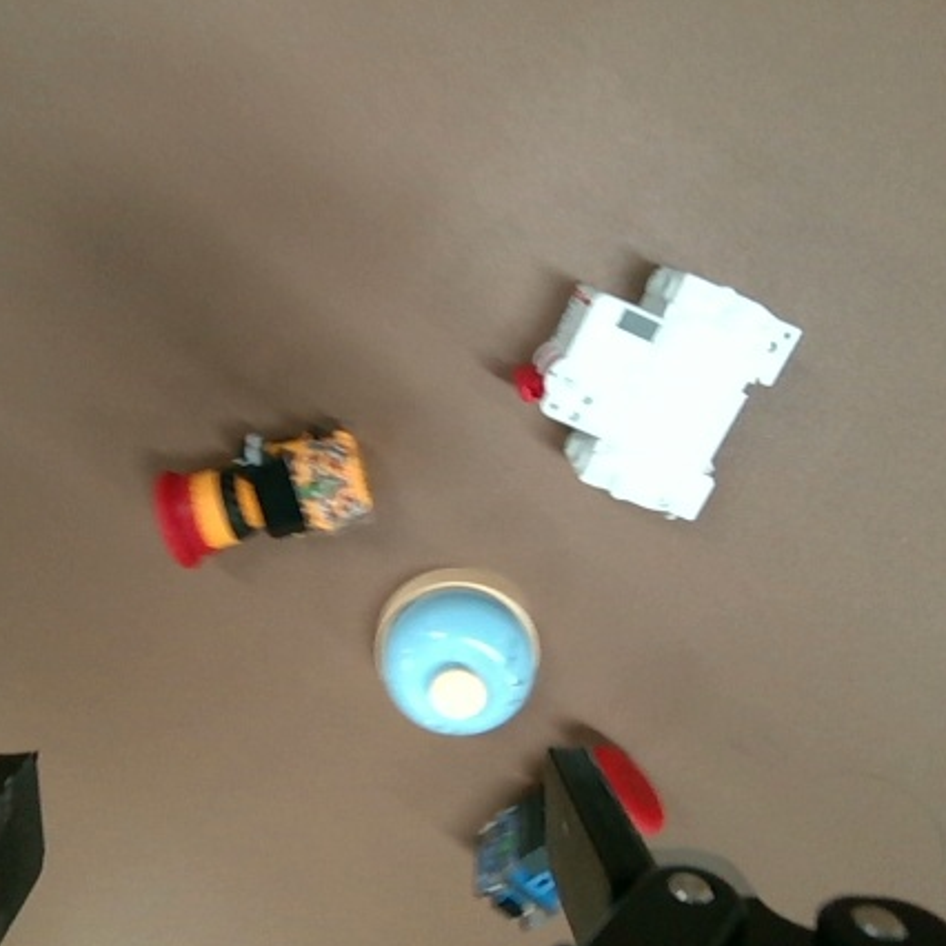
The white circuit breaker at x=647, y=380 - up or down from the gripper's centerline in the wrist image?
Needs to go up.
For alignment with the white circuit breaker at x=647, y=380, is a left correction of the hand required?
No.
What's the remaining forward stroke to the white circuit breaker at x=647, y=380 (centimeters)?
Estimated 12.8 cm.
